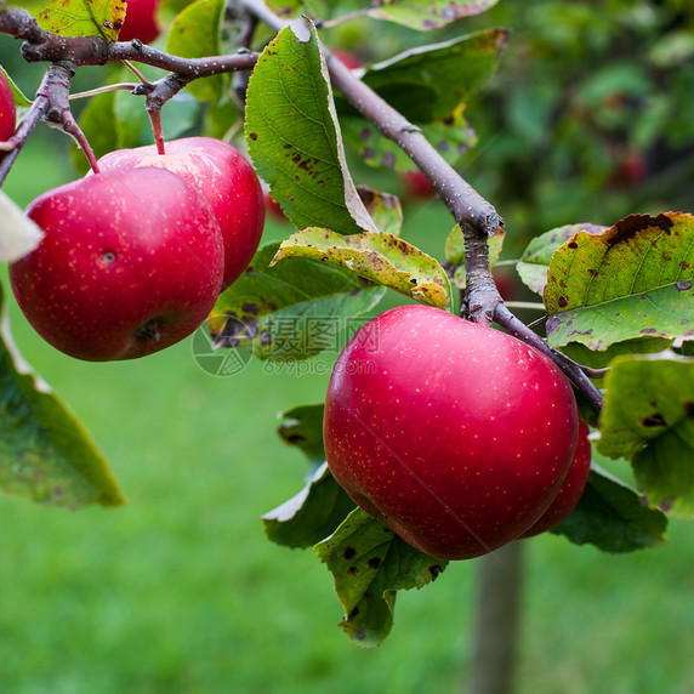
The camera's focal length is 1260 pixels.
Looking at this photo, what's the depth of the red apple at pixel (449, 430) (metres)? Roughly 0.361 metres from the viewpoint.
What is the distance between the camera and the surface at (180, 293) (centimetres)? 36.3 centimetres from the camera.
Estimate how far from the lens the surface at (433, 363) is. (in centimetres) Depth: 36.4 centimetres.
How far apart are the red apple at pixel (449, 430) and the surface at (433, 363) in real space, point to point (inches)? I'd say 0.8 inches.
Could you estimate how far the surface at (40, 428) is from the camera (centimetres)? 35.4 centimetres.
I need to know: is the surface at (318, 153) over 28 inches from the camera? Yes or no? No
